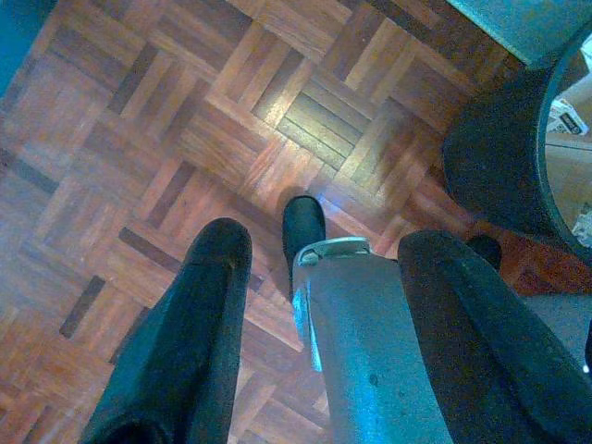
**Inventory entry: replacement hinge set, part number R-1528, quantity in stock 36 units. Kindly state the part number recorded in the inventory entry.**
The recorded part number is R-1528.

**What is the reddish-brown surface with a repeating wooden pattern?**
A parquet floor

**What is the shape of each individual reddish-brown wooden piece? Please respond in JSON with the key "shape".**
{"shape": "rectangle"}

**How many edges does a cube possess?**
A cube possesses twelve edges.

**At what distance from the camera does pixel (212,28) appear? Give it in inches. Return JSON.**
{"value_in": 24.0}

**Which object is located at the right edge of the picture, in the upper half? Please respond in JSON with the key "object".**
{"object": "dark bin"}

